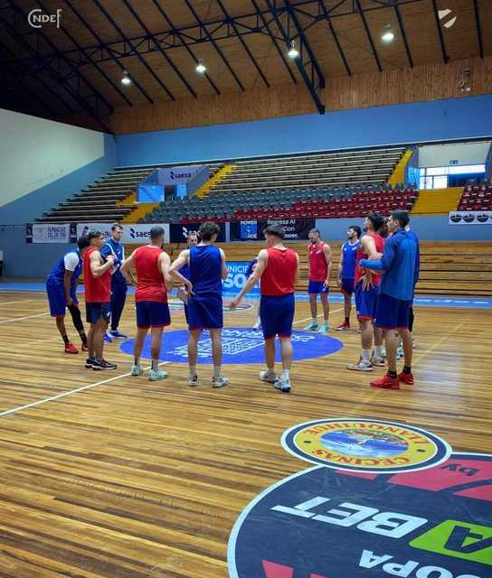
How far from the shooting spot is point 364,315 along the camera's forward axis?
20.0 feet

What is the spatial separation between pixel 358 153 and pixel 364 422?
797 inches

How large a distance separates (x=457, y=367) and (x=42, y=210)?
22483 millimetres

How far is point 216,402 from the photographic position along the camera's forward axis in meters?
4.94

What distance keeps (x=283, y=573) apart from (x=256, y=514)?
0.53m

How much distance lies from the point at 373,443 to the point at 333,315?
23.9ft

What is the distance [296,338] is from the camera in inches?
327

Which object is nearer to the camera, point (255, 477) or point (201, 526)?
point (201, 526)

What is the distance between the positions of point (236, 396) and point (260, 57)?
20108 millimetres

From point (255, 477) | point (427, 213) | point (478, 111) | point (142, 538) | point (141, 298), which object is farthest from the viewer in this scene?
point (478, 111)

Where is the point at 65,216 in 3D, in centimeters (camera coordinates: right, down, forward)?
(-829, -335, 2436)

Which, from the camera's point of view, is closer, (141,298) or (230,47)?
(141,298)

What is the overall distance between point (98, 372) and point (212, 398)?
71.1 inches

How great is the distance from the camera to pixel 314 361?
666cm

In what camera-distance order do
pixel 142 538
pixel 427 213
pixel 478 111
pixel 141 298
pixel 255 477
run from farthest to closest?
pixel 478 111 > pixel 427 213 > pixel 141 298 > pixel 255 477 > pixel 142 538

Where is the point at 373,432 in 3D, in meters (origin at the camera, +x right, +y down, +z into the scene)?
(0.98, 1.11, 4.11)

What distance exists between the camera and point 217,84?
24.2 meters

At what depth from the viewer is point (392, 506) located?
2.90 metres

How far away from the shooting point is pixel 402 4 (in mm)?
17828

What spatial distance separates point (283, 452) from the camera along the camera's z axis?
12.1 feet

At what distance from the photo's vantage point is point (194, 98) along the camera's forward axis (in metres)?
25.5

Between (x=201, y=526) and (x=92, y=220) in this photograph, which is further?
(x=92, y=220)

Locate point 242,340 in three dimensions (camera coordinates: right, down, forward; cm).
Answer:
(-5, 80, 827)
